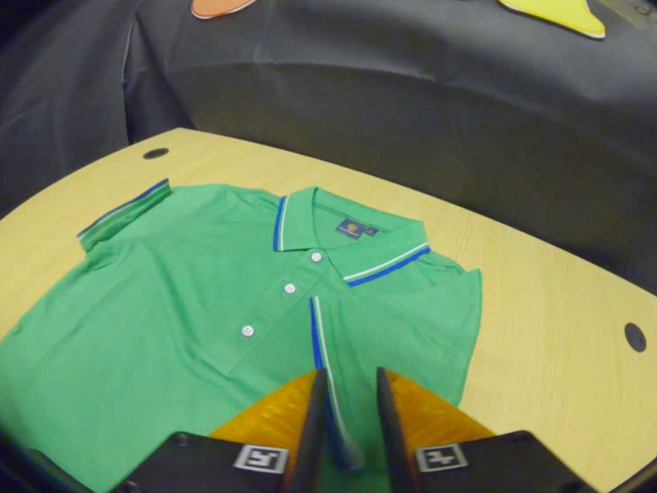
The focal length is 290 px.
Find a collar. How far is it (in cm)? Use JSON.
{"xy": [365, 259], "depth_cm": 27.2}
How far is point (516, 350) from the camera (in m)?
0.204
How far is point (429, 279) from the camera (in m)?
0.265
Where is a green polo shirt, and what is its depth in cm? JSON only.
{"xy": [238, 286], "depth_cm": 22.2}
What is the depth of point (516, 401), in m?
0.162
